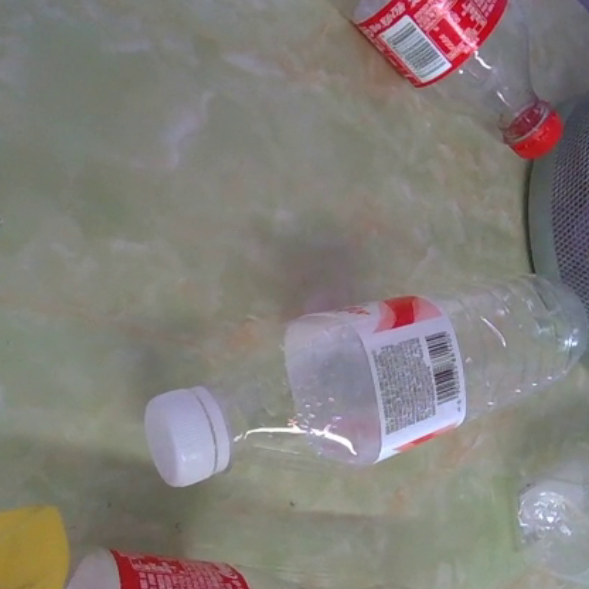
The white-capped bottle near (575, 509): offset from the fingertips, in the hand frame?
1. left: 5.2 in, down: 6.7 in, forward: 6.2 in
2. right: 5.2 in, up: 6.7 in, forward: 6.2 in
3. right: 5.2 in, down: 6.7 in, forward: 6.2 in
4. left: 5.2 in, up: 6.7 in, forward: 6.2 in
3
